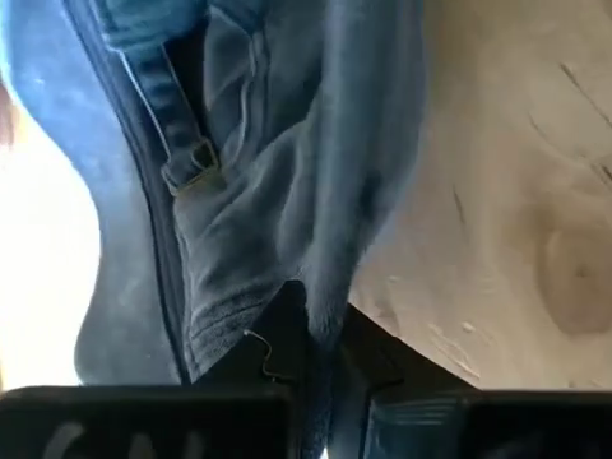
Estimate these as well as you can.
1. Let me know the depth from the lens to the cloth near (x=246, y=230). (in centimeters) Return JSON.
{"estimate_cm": 14.2}
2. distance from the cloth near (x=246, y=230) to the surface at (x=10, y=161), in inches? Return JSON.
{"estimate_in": 11.4}
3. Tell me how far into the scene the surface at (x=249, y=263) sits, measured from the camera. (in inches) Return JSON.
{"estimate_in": 5.5}
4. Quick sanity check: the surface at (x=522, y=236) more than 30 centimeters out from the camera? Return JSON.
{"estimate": false}
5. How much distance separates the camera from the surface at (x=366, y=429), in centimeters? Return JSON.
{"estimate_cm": 6.2}
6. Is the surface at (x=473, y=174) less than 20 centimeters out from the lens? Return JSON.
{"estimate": true}
